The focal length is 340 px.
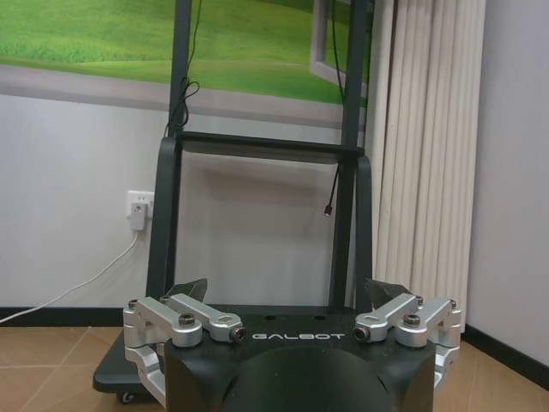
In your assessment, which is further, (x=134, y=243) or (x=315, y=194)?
(x=315, y=194)

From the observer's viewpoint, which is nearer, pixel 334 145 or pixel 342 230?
pixel 334 145

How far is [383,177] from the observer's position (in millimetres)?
1047

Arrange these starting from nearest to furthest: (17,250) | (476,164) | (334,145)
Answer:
(334,145), (17,250), (476,164)

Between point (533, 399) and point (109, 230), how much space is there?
1.245 m

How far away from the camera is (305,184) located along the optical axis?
3.774 ft

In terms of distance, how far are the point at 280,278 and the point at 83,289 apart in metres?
0.629

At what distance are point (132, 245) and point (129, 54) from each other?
587 mm

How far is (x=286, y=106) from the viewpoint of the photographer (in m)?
1.118

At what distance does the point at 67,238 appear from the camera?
102.3cm

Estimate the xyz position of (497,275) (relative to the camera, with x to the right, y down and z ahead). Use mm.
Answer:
(700, 205, 1029)

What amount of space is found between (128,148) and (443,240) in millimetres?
1042

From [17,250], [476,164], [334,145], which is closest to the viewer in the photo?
[334,145]

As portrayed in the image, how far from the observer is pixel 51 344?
920mm

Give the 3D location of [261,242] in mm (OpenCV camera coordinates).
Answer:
(-31, 114, 1135)

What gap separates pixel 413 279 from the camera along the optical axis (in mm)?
1077

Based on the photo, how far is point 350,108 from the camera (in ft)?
3.325

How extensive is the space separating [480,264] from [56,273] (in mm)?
1344

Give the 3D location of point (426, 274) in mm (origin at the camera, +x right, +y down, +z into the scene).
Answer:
(505, 212, 1080)

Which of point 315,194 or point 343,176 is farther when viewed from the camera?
point 315,194

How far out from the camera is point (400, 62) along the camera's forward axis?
3.384 feet

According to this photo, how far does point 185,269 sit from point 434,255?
807 millimetres

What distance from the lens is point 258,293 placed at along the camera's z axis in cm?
114.4
